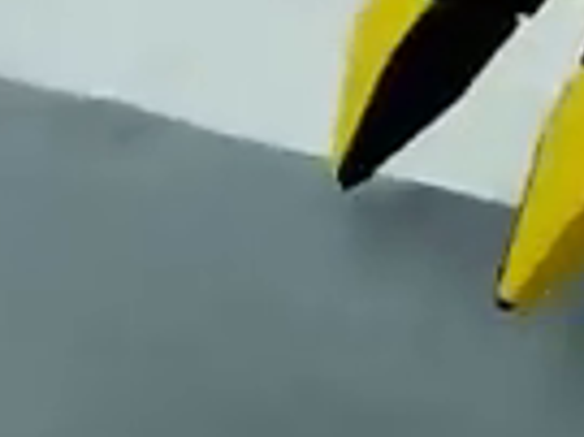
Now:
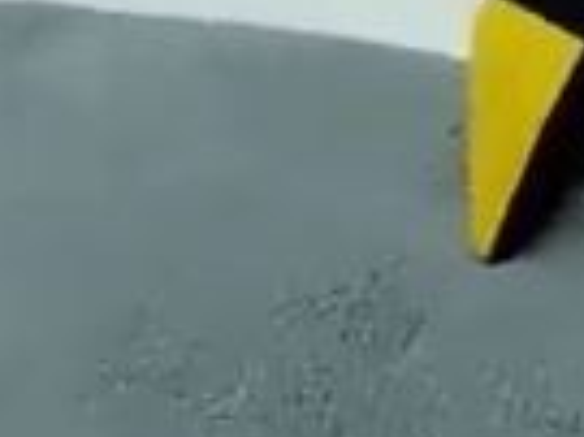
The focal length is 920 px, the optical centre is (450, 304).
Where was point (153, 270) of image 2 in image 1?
[213, 365]
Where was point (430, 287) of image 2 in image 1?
[461, 405]
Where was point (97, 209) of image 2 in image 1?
[162, 303]
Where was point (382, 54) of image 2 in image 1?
[429, 186]
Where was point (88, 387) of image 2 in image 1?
out of view
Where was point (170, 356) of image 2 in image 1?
out of view
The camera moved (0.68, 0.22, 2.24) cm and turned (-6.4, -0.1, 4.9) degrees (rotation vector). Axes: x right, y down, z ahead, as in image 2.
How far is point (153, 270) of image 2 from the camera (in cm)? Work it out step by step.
Match in image 1: (213, 365)
Lens distortion: too large to triangulate
Depth by eye ≈ 16.9 cm
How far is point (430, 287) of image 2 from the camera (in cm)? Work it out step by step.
Match in image 1: (461, 405)
Lens distortion: small
Without the rotation = (461, 405) rotated by (6.4, 0.1, -4.9) degrees = (467, 301)
Disparity in x = 467 - 430 = 37 px
Pixels from centre = 467 - 450 = 17 px
Depth = (focal length * move right - pixels from centre * move ahead) / disparity = (920 * 0.68 - 17 * 2.24) / 37 = (625.6 - 38.08) / 37 = 587.52 / 37 = 15.9 cm
